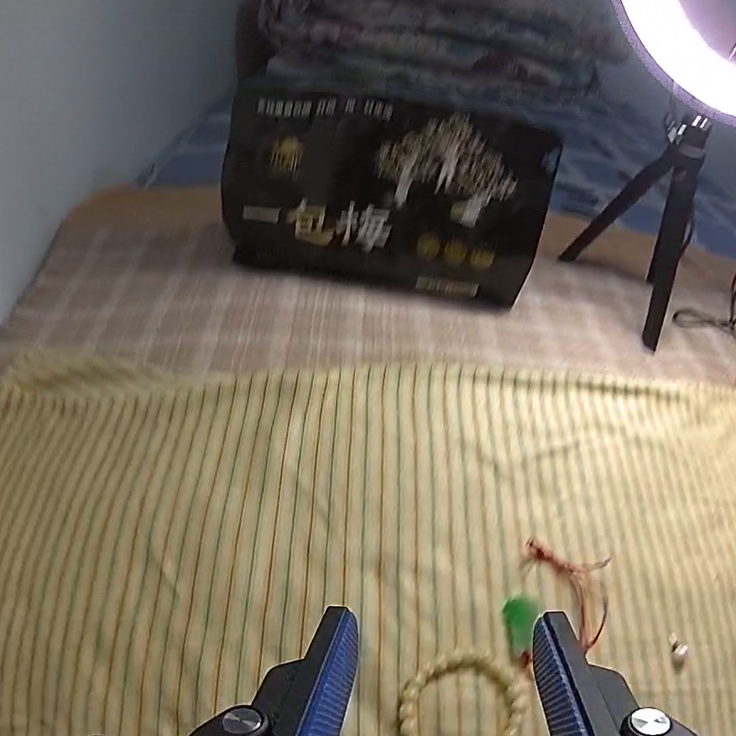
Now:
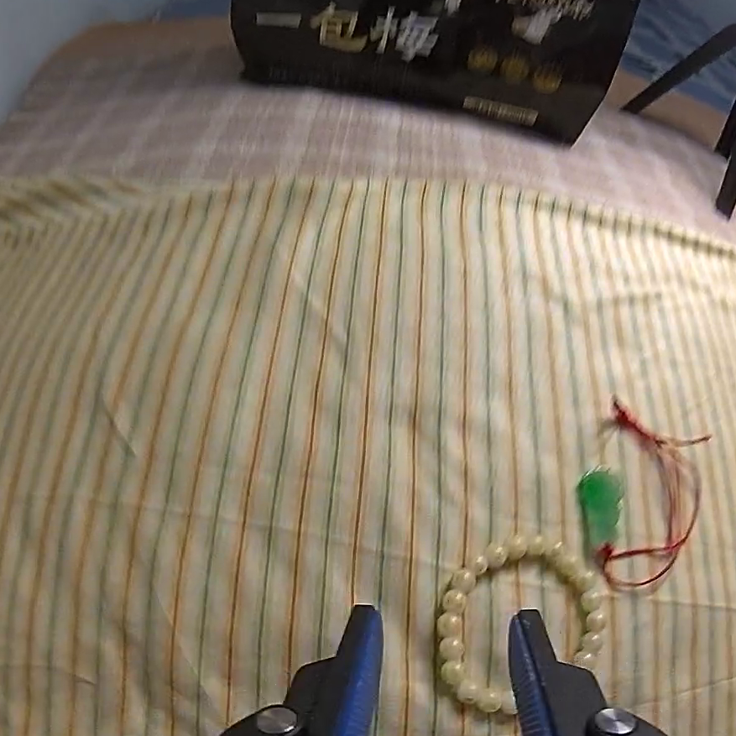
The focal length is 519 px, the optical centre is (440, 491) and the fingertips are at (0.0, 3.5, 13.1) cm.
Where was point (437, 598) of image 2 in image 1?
[399, 693]
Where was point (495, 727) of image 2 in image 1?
out of view
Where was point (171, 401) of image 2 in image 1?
[204, 556]
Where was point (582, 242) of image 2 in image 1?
[511, 408]
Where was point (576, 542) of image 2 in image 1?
[502, 650]
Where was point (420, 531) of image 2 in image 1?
[386, 647]
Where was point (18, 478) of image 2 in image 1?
[89, 606]
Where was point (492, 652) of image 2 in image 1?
[439, 730]
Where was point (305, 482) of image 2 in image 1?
[303, 616]
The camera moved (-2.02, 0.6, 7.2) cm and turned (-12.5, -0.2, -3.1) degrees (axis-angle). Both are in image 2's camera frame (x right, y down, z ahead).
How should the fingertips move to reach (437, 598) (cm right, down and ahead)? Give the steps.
Match in image 1: (399, 693)
Lens distortion: too large to triangulate
Depth by eye ~ 16.3 cm
Right of the camera = (x - centre x) * depth / focal length = (437 - 440) * 16.3 / 519 = -0.1 cm
Down from the camera = (y - centre y) * depth / focal length = (598 - 491) * 16.3 / 519 = 3.4 cm
Offset = (right, down, depth) - fingertips = (-0.1, 3.4, 16.3) - (0.0, 3.5, 13.1) = (-0.1, -0.1, 3.2) cm
Is that point where the fingertips would close? no
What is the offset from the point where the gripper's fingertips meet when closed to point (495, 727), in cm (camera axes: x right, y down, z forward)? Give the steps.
Match in image 1: out of view, so can't triangulate
Depth by eye ~ 15.4 cm
Right of the camera ~ 1.8 cm
Down from the camera ~ 7.6 cm
Offset = (right, down, depth) - fingertips = (1.8, 7.6, 15.4) - (0.0, 3.5, 13.1) = (1.8, 4.1, 2.3) cm
Is that point where the fingertips would close? no
